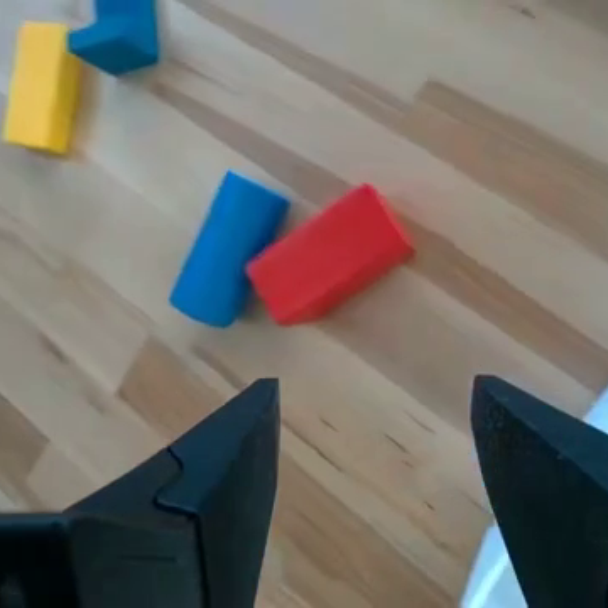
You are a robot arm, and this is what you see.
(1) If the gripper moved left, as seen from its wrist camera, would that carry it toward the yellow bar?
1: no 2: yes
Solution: 2: yes
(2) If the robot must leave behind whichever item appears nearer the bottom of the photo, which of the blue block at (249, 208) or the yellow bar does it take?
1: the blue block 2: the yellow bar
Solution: 2: the yellow bar
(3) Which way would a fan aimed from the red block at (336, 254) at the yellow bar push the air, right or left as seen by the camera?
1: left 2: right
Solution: 1: left
